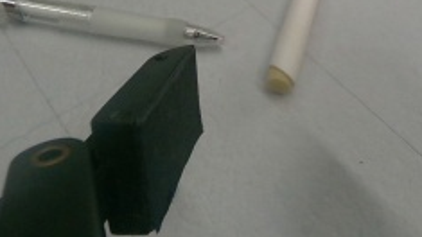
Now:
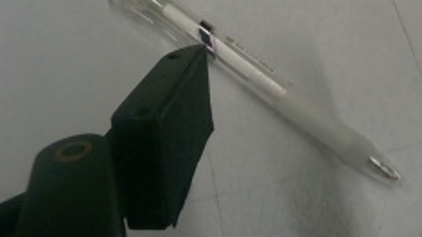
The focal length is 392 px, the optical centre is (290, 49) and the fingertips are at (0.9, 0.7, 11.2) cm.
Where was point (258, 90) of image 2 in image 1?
[69, 24]
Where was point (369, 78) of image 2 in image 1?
out of view
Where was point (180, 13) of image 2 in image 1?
out of view
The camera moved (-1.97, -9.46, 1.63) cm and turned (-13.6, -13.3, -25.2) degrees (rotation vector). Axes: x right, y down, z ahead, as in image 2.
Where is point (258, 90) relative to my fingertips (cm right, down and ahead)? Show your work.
In image 1: (69, 24)
Lens distortion: small
With the camera's turn undone = (69, 24) rotated by (13.6, 13.3, 25.2) degrees = (214, -136)
Shift in y = -136 − 90 = -226 px
Pixels from centre = -136 − 49 = -185 px
Depth = (focal length × move down − pixels from centre × move ahead) / shift = (392 × (-9.46) − (-185) × 1.63) / (-226) = (-3708.32 − (-301.55)) / (-226) = -3406.77 / (-226) = 15.1 cm
Right of the camera = (x − centre x) × depth / focal length = (258 − 290) × 15.1 / 392 = -1.2 cm
Down from the camera = (y − centre y) × depth / focal length = (90 − 49) × 15.1 / 392 = 1.6 cm
Offset = (right, down, depth) − fingertips = (-1.2, 1.6, 15.1) − (0.9, 0.7, 11.2) = (-2.1, 0.9, 3.9) cm
Would the fingertips close on that exact spot? no
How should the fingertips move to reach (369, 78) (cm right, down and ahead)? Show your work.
In image 1: out of view, so can't triangulate
Depth ≈ 16.3 cm
Right of the camera = (x − centre x) × depth / focal length = (369 − 290) × 16.3 / 392 = 3.3 cm
Down from the camera = (y − centre y) × depth / focal length = (78 − 49) × 16.3 / 392 = 1.2 cm
Offset = (right, down, depth) − fingertips = (3.3, 1.2, 16.3) − (0.9, 0.7, 11.2) = (2.4, 0.5, 5.1) cm
Would the fingertips close on that exact spot? no
